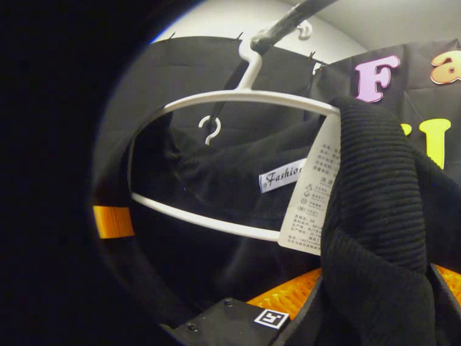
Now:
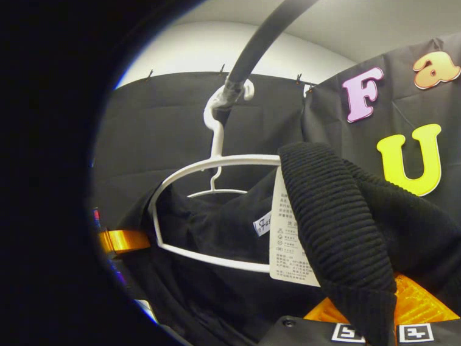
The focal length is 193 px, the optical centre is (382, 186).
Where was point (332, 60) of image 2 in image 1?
[347, 45]
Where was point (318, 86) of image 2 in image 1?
[330, 65]
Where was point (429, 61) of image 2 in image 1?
[449, 59]
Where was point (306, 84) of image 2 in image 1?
[317, 63]
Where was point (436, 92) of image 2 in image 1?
[451, 89]
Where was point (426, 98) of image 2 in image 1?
[440, 94]
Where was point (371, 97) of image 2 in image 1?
[383, 83]
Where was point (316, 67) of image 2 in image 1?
[330, 49]
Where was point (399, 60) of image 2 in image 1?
[418, 52]
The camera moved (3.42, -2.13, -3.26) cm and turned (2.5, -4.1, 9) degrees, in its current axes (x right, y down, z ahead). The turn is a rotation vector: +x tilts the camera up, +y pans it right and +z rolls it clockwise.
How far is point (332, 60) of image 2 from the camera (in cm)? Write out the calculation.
Same point in image 1: (347, 45)
Lens distortion: too large to triangulate
Depth ≈ 213.5 cm
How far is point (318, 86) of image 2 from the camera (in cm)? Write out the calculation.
Same point in image 1: (330, 65)
Lens distortion: too large to triangulate
Depth ≈ 112.1 cm
